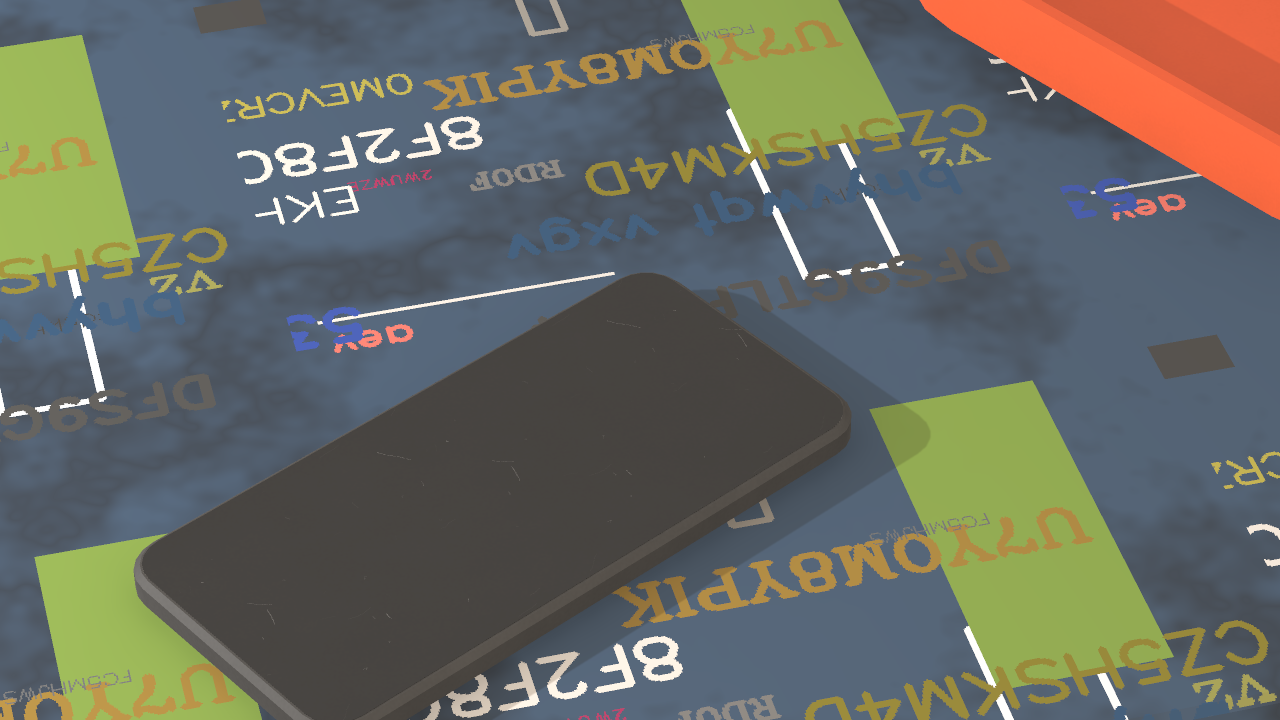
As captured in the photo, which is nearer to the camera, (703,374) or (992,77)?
(703,374)

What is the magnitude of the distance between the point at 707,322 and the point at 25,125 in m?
0.20

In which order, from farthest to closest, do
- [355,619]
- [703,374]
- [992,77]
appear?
[992,77] > [703,374] > [355,619]

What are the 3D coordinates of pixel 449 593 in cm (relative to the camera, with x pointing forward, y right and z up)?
(89.5, -4.2, -5.2)

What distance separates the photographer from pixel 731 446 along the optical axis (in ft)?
3.06

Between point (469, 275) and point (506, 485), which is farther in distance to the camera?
point (469, 275)

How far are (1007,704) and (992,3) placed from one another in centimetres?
24.0

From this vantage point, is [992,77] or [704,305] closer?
[704,305]

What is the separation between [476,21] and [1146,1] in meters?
0.18

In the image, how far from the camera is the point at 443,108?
3.427 feet

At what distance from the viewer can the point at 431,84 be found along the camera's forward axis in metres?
1.05

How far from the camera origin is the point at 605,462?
3.044 feet

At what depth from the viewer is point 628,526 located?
0.91 meters

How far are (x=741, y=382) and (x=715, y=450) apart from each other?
2.5cm

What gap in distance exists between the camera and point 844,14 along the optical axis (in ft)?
3.53

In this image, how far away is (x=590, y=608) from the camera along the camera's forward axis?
0.90 metres

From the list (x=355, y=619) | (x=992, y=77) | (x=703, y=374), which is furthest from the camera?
(x=992, y=77)

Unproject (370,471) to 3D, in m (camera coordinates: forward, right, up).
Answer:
(0.926, -0.062, -0.026)

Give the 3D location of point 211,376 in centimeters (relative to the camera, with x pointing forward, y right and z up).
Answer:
(96.4, -10.2, -0.4)

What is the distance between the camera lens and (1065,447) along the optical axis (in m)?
0.94

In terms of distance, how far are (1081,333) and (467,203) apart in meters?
0.16

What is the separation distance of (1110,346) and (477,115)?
0.592 feet

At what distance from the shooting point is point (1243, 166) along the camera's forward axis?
100.8 cm
